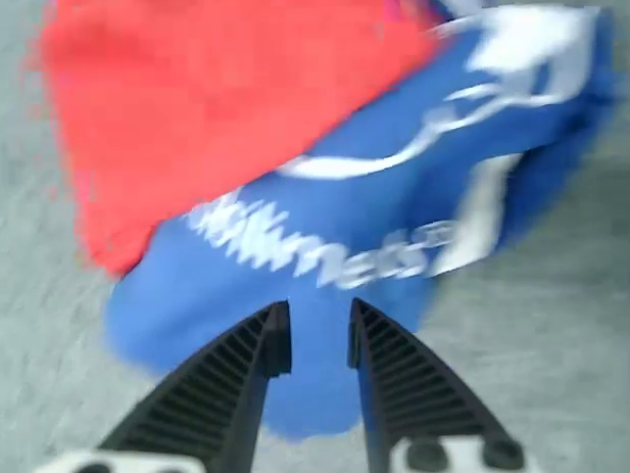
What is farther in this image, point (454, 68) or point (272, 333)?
point (454, 68)

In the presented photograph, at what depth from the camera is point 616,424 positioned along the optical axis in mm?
205

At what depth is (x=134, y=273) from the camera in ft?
0.70

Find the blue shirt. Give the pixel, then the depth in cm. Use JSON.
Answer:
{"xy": [400, 254], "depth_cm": 18.1}

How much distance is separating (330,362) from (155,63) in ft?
0.45

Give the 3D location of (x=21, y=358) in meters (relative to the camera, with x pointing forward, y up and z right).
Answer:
(0.281, -0.074, -0.177)

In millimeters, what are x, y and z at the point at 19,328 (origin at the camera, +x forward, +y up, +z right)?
(281, -56, -179)

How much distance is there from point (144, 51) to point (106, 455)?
15.4 cm

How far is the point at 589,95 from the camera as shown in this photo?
0.15 metres

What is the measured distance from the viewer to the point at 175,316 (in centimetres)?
18.9

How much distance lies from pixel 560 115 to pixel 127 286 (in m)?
0.19

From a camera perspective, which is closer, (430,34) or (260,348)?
(260,348)

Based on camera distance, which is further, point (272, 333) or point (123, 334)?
point (123, 334)

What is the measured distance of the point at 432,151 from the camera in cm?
15.4

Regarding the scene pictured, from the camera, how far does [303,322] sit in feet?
0.56

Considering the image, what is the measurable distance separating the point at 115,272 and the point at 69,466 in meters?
0.18

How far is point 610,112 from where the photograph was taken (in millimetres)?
156

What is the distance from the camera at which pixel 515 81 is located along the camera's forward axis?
0.14 m
